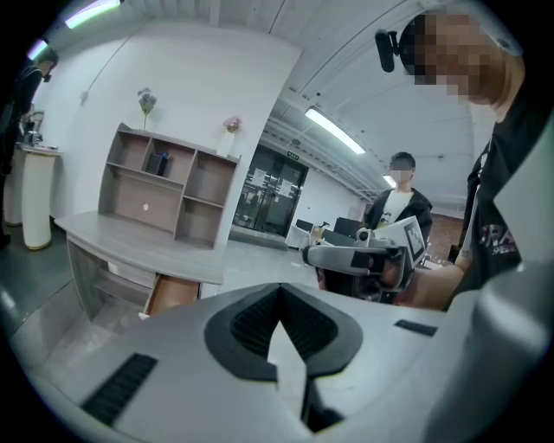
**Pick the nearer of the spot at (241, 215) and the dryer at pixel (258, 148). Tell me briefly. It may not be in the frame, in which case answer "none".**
none

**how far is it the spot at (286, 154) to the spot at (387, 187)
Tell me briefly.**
Close to 3.09 m.

